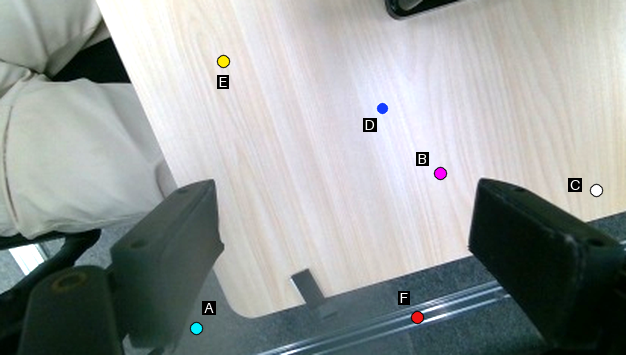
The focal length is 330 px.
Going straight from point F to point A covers 75.6 cm.
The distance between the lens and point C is 32.2 cm.
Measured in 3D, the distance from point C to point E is 37.8 cm.
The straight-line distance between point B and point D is 8.6 cm.
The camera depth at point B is 31.7 cm.
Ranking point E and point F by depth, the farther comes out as point F.
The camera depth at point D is 30.1 cm.
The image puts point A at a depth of 113.0 cm.
